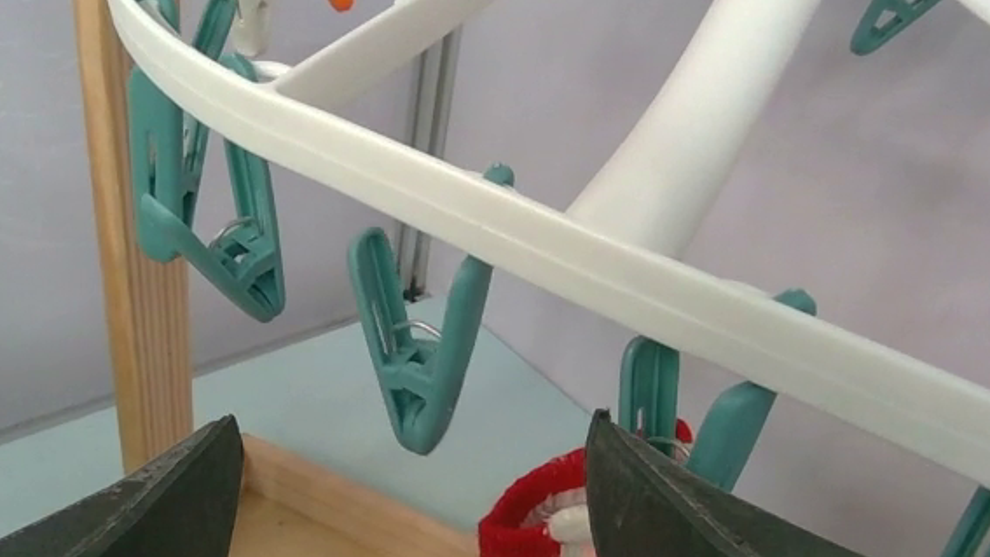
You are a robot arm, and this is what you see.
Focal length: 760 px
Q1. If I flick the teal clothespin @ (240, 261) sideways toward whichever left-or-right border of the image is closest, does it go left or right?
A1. left

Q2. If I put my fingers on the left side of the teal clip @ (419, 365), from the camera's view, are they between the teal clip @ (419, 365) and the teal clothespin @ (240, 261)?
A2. yes

